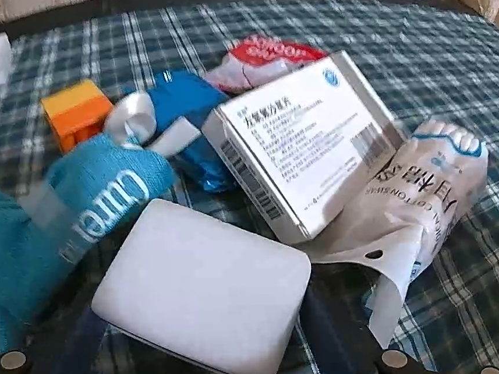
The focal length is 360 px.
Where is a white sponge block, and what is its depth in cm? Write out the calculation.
Pixel: (211, 292)
Edge pixels: (115, 257), (293, 324)
Size in pixels = √((293 - 115)² + (324 - 257)²) = 190 px
Real size ≈ 5.8 cm
Distance from the camera = focal length · real size / size in pixels = 360 · 5.8 / 190 = 11.0 cm
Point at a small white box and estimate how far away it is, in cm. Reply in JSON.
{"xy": [302, 140], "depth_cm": 14.7}
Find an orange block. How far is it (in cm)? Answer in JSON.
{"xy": [75, 110], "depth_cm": 17.2}
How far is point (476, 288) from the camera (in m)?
0.136
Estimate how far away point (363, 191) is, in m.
0.140
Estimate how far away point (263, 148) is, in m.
0.137
